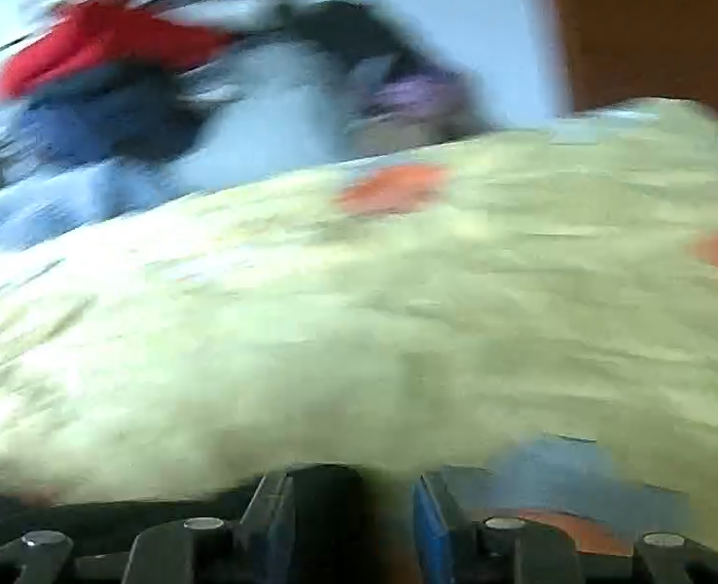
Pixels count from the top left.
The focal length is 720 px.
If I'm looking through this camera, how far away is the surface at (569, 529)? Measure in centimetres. around 22.1 centimetres
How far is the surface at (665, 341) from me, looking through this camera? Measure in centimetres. around 29.7 centimetres
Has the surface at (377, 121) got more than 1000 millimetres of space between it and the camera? yes
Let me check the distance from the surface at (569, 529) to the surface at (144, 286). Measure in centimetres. around 41.1 centimetres
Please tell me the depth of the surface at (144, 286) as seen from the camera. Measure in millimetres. around 549 millimetres
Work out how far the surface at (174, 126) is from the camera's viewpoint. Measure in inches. around 74.4 inches
